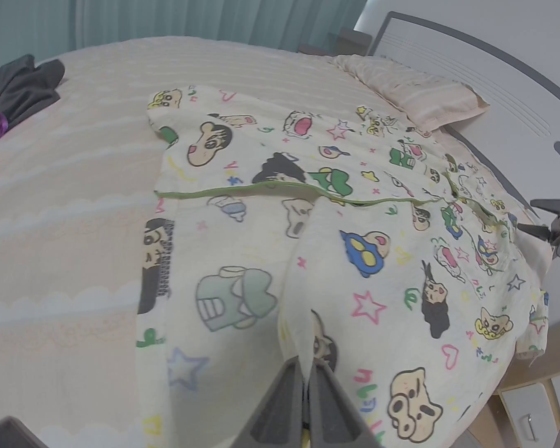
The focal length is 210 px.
the spot at column 221, row 350 depth estimate (mm):
97
the spot at column 279, row 156 depth (mm):
190
the spot at column 371, row 317 camera range (mm):
114
the spot at column 292, row 251/the spot at column 221, row 114 farther from lens:
spot at column 221, row 114
the spot at column 221, row 114 → the spot at column 371, row 317 length (mm):
283
the spot at column 392, row 163 observed depth (mm):
285
the spot at column 431, row 188 distance to camera (mm):
266
point-to-point distance the spot at column 279, row 156–the spot at column 221, row 350 (mm):
158
